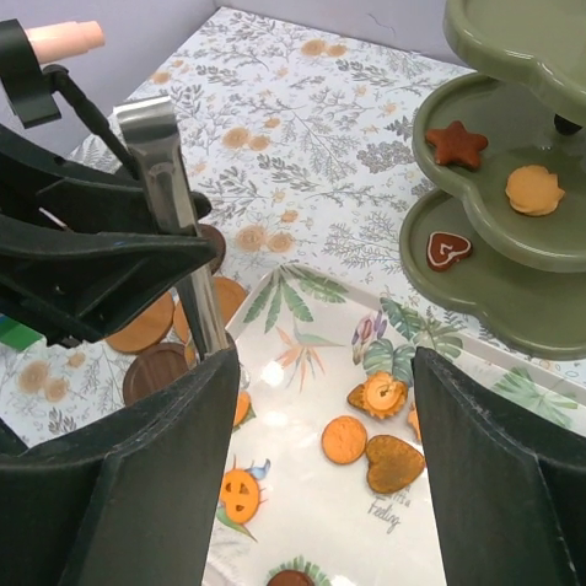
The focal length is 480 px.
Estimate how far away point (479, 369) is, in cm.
45.7
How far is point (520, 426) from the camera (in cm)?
8.5
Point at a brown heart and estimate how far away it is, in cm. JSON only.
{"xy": [396, 466], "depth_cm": 41.8}
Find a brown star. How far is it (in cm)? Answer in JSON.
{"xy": [458, 146], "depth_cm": 38.8}
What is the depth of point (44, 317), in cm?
24.5
